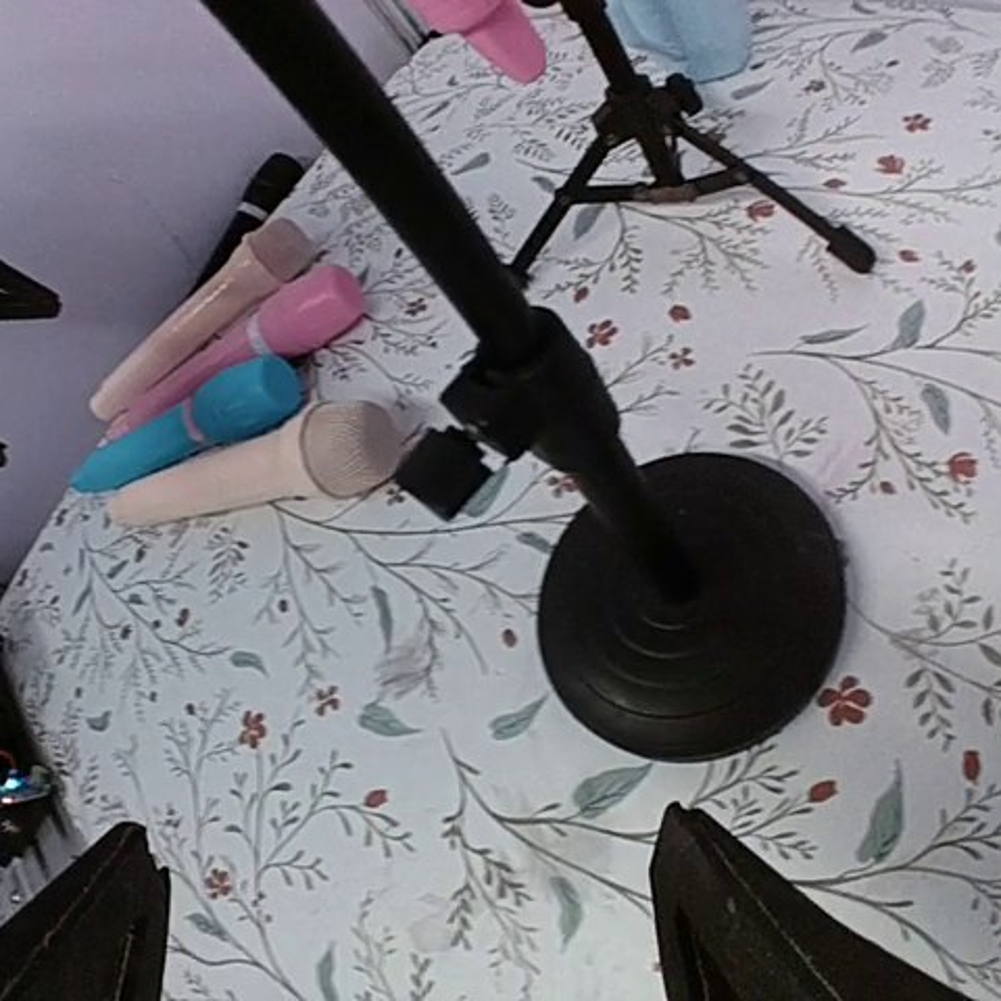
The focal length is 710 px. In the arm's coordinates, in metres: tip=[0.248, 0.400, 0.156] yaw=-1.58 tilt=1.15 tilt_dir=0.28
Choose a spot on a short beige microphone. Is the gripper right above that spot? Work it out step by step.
Short beige microphone: pixel (338, 449)
Going straight down, the gripper lands at: (658, 882)
Gap right in the image ≈ -0.101 m
Gap up in the image ≈ 0.195 m
Image right, in the arm's axes = (cos(yaw), sin(yaw)) = (cos(-1.58), sin(-1.58)) = (-0.009, -1.000)
Image up, in the arm's axes = (-sin(yaw), cos(yaw)) = (1.000, -0.009)
Move = gap right * image right + gap up * image up = -0.101 * (-0.009, -1.000) + 0.195 * (1.000, -0.009) = (0.196, 0.099) m
Goal = tip + move = (0.248, 0.400) + (0.196, 0.099) = (0.444, 0.499) m
Distance to move = sqrt(0.196^2 + 0.099^2) = 0.220 m
Lined up (within 0.02 m)? 0.220 >= 0.02, so no
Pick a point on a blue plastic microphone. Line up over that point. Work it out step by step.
Blue plastic microphone: pixel (255, 395)
Going straight down, the gripper lands at: (658, 882)
Gap right in the image ≈ -0.165 m
Gap up in the image ≈ 0.266 m
Image right, in the arm's axes = (cos(yaw), sin(yaw)) = (cos(-1.58), sin(-1.58)) = (-0.009, -1.000)
Image up, in the arm's axes = (-sin(yaw), cos(yaw)) = (1.000, -0.009)
Move = gap right * image right + gap up * image up = -0.165 * (-0.009, -1.000) + 0.266 * (1.000, -0.009) = (0.267, 0.163) m
Goal = tip + move = (0.248, 0.400) + (0.267, 0.163) = (0.515, 0.563) m
Distance to move = sqrt(0.267^2 + 0.163^2) = 0.313 m
Lined up before the move (within 0.02 m)? 0.313 >= 0.02, so no
